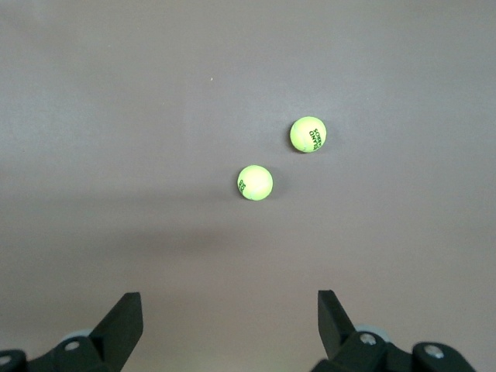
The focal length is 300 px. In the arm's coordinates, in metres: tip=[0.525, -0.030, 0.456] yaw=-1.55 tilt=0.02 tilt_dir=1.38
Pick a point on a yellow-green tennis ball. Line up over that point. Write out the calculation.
Yellow-green tennis ball: pixel (256, 182)
Spot straight below the gripper: (246, 194)
Error right in the picture ≈ 0.018 m
Error up in the picture ≈ 0.024 m
Picture right, in the arm's axes = (cos(yaw), sin(yaw)) = (cos(-1.55), sin(-1.55)) = (0.021, -1.000)
Picture up, in the arm's axes = (-sin(yaw), cos(yaw)) = (1.000, 0.021)
Move = error right × picture right + error up × picture up = 0.018 × (0.021, -1.000) + 0.024 × (1.000, 0.021) = (0.024, -0.017) m
Goal = tip + move = (0.525, -0.030) + (0.024, -0.017) = (0.549, -0.047) m
Distance to move = √(0.024² + (-0.017)²) = 0.029 m
Lined up before moving (within 0.02 m)? 0.029 ≥ 0.02, so no
